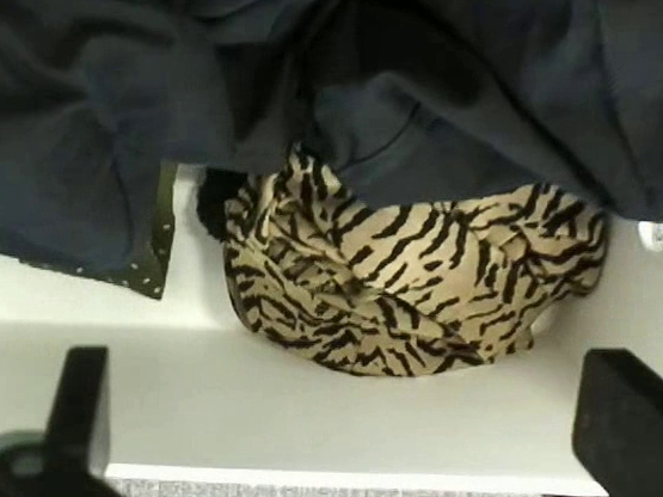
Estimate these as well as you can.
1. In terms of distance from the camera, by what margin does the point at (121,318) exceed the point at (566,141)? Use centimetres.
approx. 20.1 centimeters
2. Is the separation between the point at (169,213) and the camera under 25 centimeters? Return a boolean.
false
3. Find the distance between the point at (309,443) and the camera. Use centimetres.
approx. 44.6 centimeters
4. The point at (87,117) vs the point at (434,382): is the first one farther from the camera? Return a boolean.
false
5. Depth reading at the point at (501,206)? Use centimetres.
approx. 43.1 centimeters
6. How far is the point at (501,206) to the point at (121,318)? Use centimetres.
approx. 25.0 centimeters
